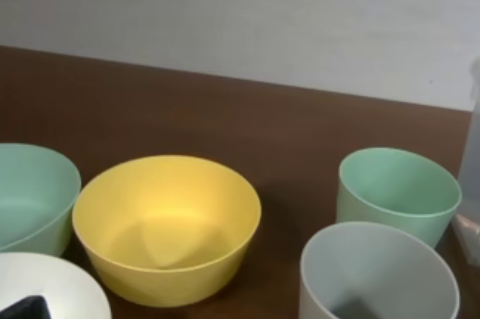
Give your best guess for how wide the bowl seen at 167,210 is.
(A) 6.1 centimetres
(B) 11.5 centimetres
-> (B) 11.5 centimetres
